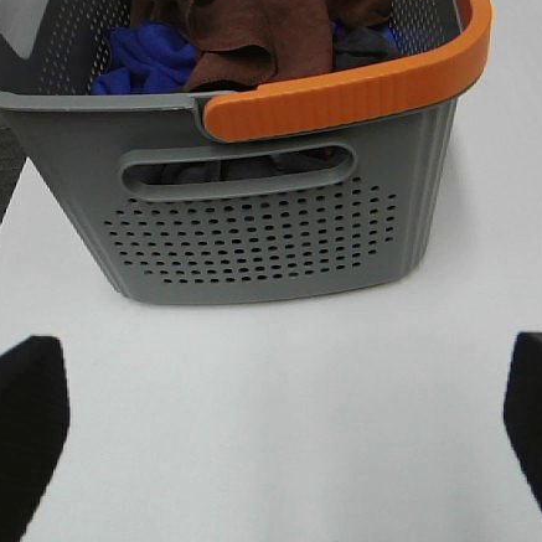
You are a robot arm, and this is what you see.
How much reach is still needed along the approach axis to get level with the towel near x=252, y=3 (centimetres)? 37.6 cm or so.
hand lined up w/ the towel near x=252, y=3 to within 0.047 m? no
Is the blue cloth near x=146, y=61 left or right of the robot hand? I'm going with left.
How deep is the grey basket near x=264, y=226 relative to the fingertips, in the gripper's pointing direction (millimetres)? Estimated 226 mm.
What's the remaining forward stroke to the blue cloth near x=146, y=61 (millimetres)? 389 mm more.
